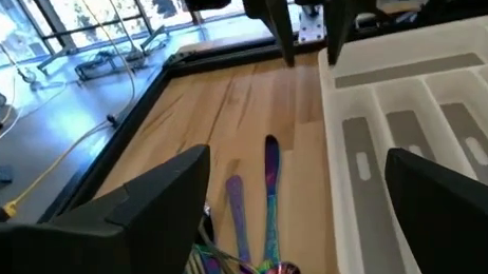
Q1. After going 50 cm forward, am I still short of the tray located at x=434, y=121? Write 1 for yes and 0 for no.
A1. 0

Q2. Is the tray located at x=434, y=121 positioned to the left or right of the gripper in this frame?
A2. right

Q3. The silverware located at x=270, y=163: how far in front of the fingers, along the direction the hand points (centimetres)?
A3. 27.8

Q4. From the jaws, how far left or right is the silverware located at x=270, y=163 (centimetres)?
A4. left 0.8

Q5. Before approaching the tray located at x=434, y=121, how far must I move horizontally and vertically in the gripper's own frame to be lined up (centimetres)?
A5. right 18.2 and down 9.9

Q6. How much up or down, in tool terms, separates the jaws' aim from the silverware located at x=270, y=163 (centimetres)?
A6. down 16.1

